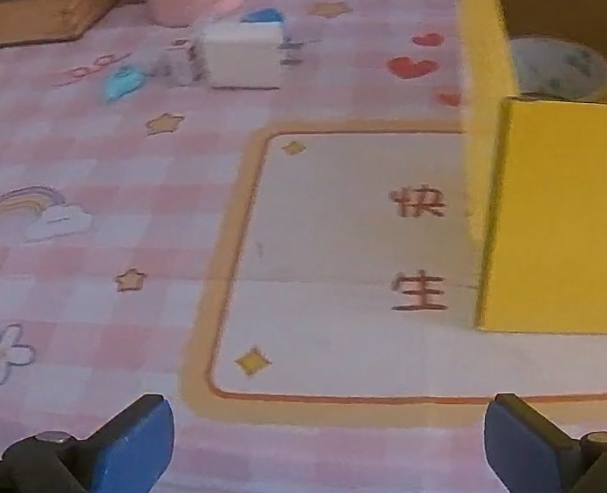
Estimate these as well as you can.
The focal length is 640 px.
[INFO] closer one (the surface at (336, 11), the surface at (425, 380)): surface at (425, 380)
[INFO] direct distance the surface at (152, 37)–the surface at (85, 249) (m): 0.27
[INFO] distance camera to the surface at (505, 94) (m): 0.21
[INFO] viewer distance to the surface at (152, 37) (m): 0.55
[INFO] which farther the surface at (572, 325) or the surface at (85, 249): surface at (85, 249)
